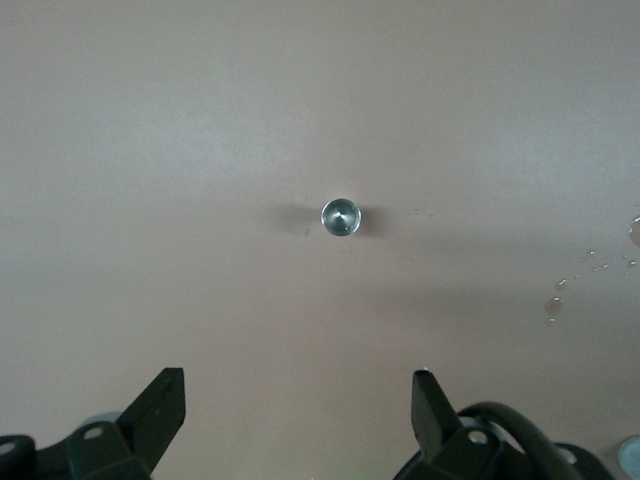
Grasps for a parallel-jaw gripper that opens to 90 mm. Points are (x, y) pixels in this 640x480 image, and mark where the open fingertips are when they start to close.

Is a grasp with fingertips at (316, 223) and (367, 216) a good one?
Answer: Yes

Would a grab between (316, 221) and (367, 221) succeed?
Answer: Yes

